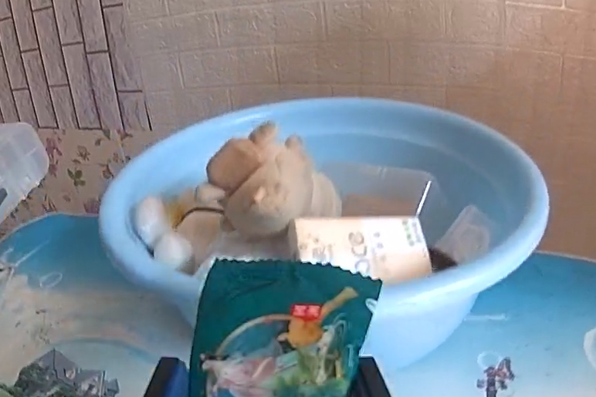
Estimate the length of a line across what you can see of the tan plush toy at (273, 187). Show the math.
Physical size ~ 4.3 cm
Endpoints: (248, 137), (290, 222)
Size in pixels = sqrt((290 - 248)**2 + (222 - 137)**2) = 95 px
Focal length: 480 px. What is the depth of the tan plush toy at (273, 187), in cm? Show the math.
Depth = focal length * physical size / size in pixels = 480 * 4.3 / 95 = 21.7 cm
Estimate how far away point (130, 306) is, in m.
0.33
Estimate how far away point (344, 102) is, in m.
0.36
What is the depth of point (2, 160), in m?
0.18
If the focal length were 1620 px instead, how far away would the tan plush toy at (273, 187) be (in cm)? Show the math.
Depth = focal length * physical size / size in pixels = 1620 * 4.3 / 95 = 73.3 cm
